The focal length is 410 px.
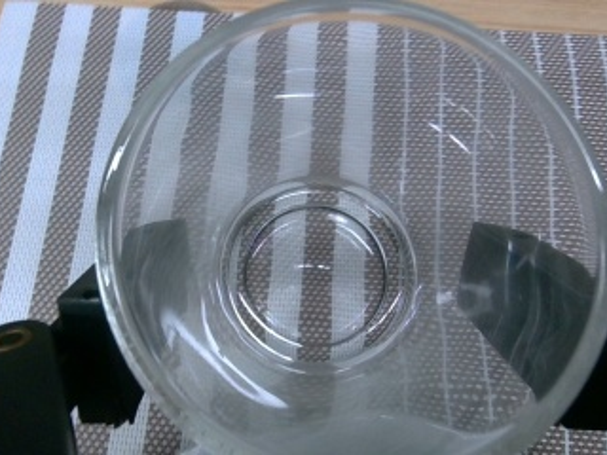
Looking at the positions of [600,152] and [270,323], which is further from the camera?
[600,152]

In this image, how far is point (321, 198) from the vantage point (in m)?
0.137

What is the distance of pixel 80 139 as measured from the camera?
15.0 cm

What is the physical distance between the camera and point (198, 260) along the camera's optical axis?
11.1 centimetres

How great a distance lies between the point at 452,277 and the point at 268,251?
0.179 feet

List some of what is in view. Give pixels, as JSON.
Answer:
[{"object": "clear glass tumbler", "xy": [357, 236]}]

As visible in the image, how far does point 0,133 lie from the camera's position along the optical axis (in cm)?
14.9

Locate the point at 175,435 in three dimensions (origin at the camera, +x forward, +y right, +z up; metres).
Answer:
(0.128, -0.041, -0.066)

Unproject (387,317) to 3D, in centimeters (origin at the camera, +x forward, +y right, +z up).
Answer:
(12.3, 2.5, -2.7)

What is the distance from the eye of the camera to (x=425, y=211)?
0.403 feet

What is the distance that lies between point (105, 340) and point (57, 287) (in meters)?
0.088

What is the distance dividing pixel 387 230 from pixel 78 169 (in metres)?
0.112

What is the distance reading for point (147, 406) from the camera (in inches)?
5.10

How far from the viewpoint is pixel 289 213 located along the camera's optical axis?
13.5cm

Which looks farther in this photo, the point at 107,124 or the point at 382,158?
the point at 107,124

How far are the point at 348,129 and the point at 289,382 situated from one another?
0.076 metres

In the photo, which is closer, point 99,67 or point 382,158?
point 382,158

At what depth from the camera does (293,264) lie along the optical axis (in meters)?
0.130
